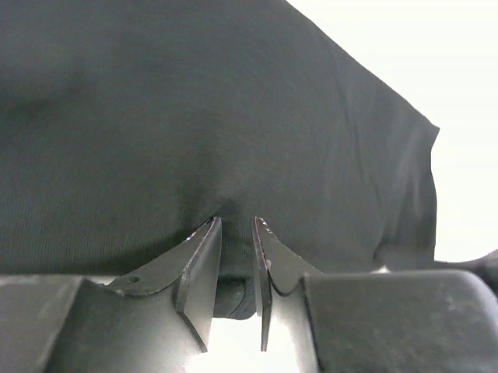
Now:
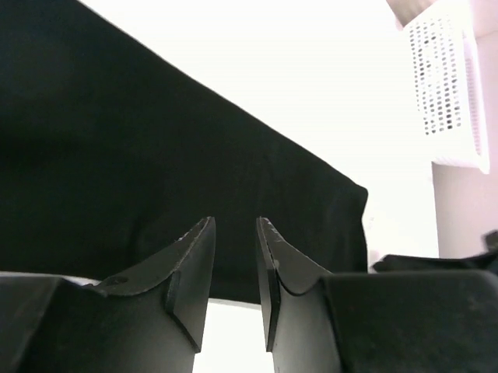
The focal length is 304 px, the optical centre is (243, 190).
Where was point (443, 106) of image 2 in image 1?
out of view
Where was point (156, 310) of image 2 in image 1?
on the gripper
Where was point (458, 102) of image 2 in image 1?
out of view
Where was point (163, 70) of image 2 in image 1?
out of view
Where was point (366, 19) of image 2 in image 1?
out of view
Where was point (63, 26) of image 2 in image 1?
out of view
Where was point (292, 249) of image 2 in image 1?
on the gripper
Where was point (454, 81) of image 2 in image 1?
out of view
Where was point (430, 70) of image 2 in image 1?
out of view
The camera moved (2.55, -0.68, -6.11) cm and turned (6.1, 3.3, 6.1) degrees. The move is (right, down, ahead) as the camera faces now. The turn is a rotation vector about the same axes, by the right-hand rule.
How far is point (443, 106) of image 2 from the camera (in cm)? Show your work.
Same point in image 1: out of view, so can't triangulate
Depth ≈ 56.5 cm
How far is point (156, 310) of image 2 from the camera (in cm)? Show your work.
Same point in image 1: it moves with the camera, so can't triangulate
Depth ≈ 5.8 cm
